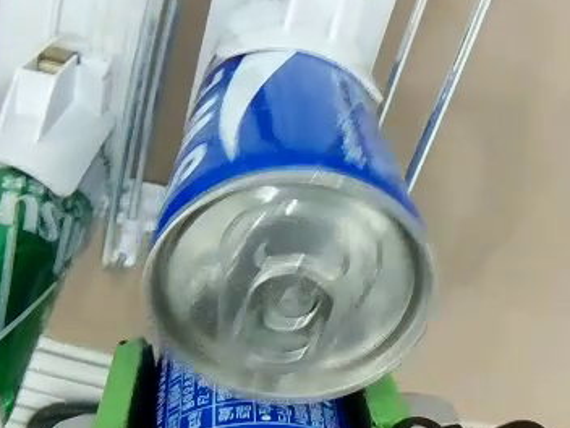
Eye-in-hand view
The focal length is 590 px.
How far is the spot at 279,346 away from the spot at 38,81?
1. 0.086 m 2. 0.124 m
2.
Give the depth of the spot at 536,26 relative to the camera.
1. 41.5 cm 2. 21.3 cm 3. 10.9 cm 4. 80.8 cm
2.
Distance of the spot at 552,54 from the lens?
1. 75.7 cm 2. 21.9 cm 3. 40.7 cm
2.
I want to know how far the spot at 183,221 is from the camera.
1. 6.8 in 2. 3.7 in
2.
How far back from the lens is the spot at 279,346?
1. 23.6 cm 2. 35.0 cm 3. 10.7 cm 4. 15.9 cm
3.
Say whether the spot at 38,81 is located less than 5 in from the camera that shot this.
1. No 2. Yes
1.
